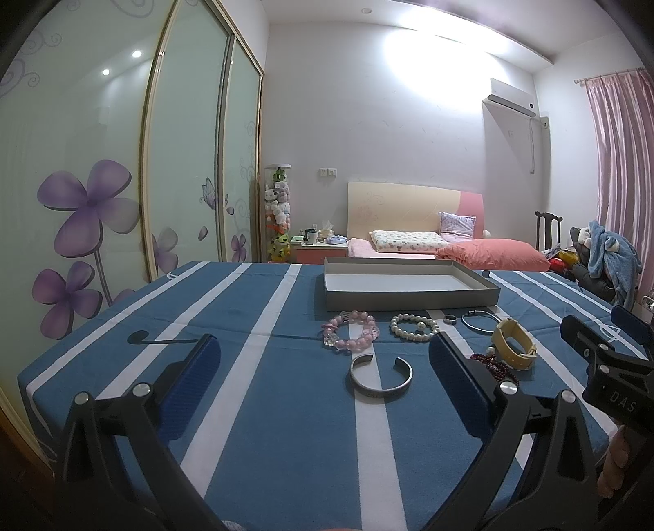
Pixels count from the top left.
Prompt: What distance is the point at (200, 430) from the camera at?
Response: The depth is 6.1 inches.

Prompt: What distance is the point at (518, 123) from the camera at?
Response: The depth is 79.5 inches.

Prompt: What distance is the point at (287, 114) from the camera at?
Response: The depth is 84.9 inches.

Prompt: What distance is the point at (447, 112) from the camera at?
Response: The depth is 81.8 inches.

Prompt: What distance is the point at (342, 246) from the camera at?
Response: The depth is 84.3 inches.

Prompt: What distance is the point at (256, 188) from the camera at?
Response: The depth is 90.9 inches.

